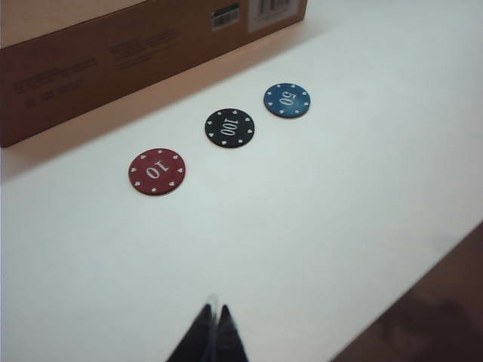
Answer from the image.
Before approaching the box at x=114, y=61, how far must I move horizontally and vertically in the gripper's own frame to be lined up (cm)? Left 9.1 cm, up 3.4 cm
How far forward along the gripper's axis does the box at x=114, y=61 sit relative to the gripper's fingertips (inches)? ~7.8 in
